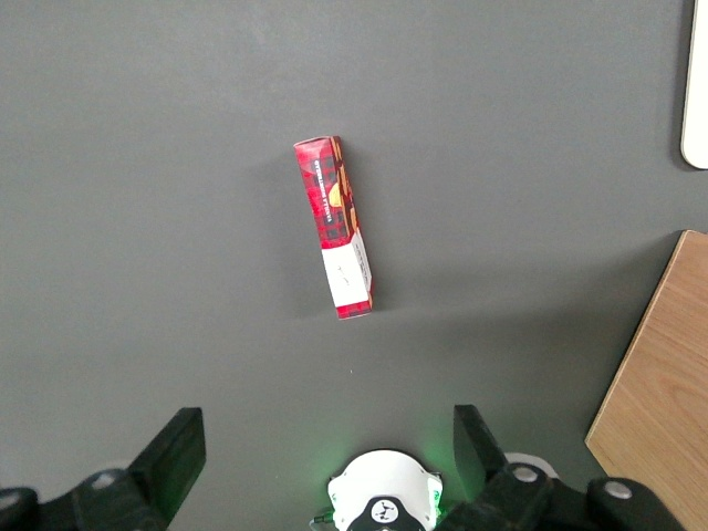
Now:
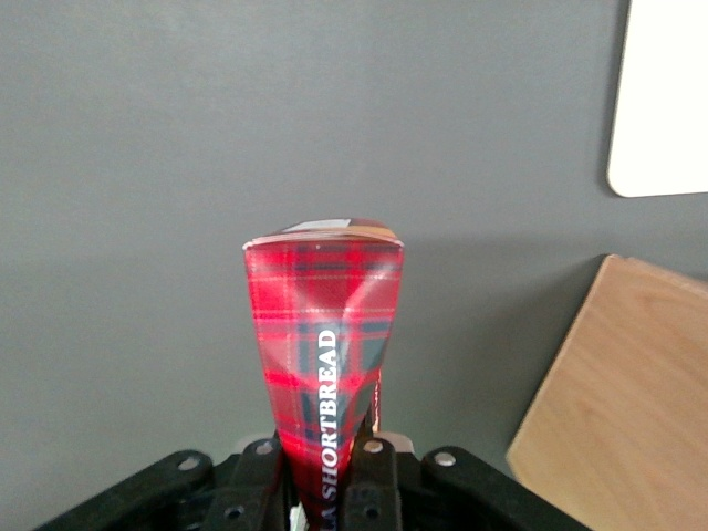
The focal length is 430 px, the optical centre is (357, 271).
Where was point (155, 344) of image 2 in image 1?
[243, 330]
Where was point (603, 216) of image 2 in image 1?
[678, 191]
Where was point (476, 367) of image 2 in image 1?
[549, 350]
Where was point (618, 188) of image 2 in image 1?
[694, 161]
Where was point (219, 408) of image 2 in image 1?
[300, 391]
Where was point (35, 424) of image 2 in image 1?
[140, 405]
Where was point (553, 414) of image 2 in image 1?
[635, 394]
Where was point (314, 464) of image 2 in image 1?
moved
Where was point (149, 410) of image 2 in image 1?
[237, 393]
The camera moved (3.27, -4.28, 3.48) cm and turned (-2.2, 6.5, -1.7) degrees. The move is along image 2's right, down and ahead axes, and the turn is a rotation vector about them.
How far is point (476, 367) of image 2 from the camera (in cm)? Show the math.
Match in image 1: (549, 350)
Lens distortion: small
Without the rotation = (549, 350) rotated by (2.2, -6.5, 1.7) degrees = (490, 335)
Shift in y = 335 - 367 = -32 px
Pixels from centre = 335 - 271 = 64 px
Depth = (focal length * move down - pixels from centre * move ahead) / shift = (430 * (-4.28) - 64 * 3.48) / (-32) = (-1840.4 - 222.72) / (-32) = -2063.12 / (-32) = 64.5 cm
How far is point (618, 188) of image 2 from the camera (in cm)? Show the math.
Match in image 1: (694, 161)
Lens distortion: small
Without the rotation = (694, 161) rotated by (2.2, -6.5, 1.7) degrees = (627, 161)
Shift in y = 161 - 188 = -27 px
Pixels from centre = 161 - 271 = -110 px
Depth = (focal length * move down - pixels from centre * move ahead) / shift = (430 * (-4.28) - (-110) * 3.48) / (-27) = (-1840.4 - (-382.8)) / (-27) = -1457.6 / (-27) = 54.0 cm
